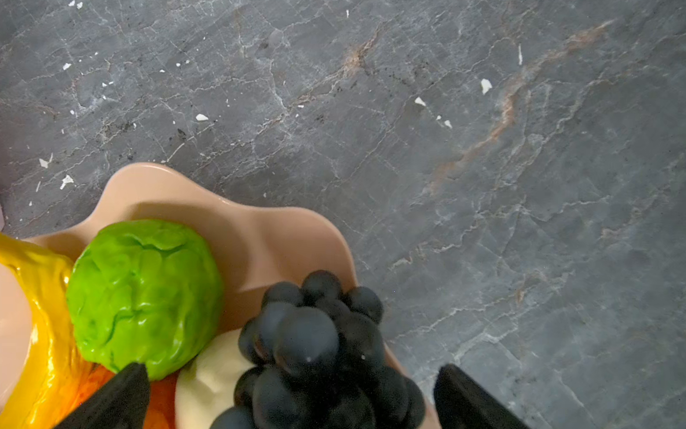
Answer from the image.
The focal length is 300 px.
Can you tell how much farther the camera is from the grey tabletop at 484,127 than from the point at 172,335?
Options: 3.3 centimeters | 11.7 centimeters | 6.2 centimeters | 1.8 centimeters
11.7 centimeters
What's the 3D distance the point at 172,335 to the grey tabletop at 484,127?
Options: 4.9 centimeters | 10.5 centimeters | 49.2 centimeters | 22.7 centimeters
22.7 centimeters
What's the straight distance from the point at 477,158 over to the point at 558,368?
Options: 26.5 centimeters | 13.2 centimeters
13.2 centimeters
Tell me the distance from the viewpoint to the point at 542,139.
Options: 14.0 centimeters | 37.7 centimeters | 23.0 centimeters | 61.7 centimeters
23.0 centimeters
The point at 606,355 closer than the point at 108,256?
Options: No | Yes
No
